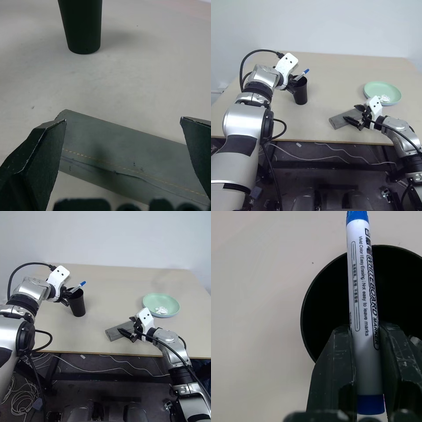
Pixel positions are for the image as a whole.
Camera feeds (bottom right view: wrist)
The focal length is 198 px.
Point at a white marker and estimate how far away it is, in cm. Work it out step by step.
Pixel: (362, 287)
Endpoints: (348, 301), (376, 300)
Apparent span = sqrt((376 - 348)**2 + (301 - 300)**2) = 28 px
True span ~ 1.3 cm
Distance from the camera = focal length * true span / apparent span = 198 * 1.3 / 28 = 9.2 cm
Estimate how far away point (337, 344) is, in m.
0.076
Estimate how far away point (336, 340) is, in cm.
7.9
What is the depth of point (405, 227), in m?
0.256
